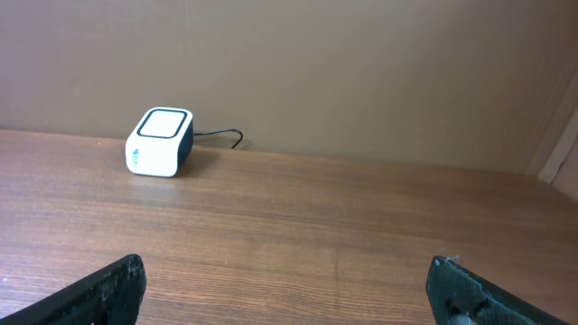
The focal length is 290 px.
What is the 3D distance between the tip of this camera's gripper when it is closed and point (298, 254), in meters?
0.281

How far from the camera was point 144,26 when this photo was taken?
21.86 inches

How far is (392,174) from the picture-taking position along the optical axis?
59.1 centimetres

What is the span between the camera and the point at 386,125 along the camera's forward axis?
620 millimetres

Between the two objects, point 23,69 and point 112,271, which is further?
point 23,69

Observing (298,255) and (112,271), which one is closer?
(112,271)

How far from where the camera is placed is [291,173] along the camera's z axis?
1.828ft

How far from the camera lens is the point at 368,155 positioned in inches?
25.59

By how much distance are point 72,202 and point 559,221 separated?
2.519 feet

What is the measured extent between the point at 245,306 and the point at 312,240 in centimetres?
13.0

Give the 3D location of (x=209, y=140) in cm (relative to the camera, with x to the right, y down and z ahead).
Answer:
(-17.0, -4.6, 64.7)

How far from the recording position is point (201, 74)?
23.18 inches

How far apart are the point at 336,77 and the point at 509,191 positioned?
407 millimetres

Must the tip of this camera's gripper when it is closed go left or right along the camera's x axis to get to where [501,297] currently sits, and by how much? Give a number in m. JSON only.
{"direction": "right", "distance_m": 0.049}

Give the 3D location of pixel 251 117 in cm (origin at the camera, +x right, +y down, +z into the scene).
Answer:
(-7.4, -9.2, 62.3)

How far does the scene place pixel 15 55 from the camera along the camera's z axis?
583 millimetres

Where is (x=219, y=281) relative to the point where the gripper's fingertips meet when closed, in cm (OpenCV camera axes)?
(-7.3, 9.5, 22.1)

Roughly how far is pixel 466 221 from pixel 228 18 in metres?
0.541

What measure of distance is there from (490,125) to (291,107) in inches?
16.64

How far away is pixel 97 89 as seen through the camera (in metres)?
0.609

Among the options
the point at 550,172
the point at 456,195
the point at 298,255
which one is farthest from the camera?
the point at 550,172

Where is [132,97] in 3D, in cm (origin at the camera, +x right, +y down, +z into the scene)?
(-32.5, -13.4, 61.4)

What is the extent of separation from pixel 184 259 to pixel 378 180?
0.381 metres

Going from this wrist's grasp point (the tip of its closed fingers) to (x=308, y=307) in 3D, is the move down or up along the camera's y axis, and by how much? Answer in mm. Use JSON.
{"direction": "down", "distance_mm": 113}

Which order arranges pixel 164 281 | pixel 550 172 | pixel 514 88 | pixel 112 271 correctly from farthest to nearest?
pixel 550 172, pixel 514 88, pixel 164 281, pixel 112 271

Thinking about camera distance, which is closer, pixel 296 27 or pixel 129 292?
pixel 129 292

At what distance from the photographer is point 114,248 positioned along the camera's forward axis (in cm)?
34.3
